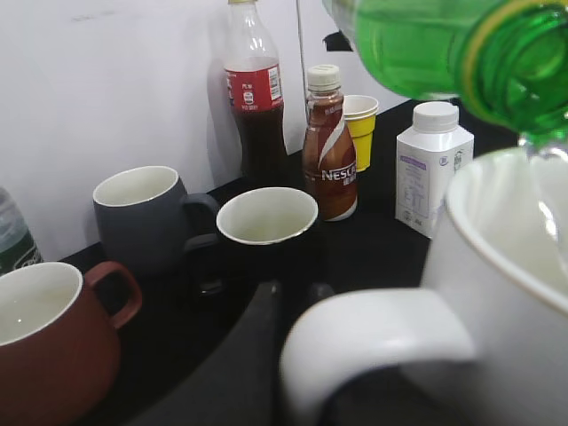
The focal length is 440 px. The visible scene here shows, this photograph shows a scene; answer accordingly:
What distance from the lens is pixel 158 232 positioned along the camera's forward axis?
0.386m

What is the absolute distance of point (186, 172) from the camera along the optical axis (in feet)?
1.668

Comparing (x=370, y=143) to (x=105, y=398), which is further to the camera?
(x=370, y=143)

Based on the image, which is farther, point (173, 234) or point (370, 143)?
point (370, 143)

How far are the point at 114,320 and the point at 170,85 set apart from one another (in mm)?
247

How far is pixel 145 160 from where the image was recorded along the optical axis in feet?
1.549

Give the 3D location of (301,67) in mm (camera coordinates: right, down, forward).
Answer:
(22, -169, 564)

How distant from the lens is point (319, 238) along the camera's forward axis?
1.096ft

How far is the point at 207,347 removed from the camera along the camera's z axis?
12.72 inches

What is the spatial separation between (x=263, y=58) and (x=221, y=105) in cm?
9.0

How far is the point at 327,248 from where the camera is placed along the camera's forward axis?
1.350 ft

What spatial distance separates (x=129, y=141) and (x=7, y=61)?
0.125m

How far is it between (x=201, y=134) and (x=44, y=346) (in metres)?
0.299

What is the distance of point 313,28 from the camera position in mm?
558

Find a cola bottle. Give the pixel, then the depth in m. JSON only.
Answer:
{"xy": [257, 97], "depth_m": 0.455}

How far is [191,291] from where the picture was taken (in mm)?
378

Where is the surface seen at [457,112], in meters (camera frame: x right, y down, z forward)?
(0.146, -0.072, 0.369)

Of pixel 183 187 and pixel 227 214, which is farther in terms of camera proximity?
pixel 183 187
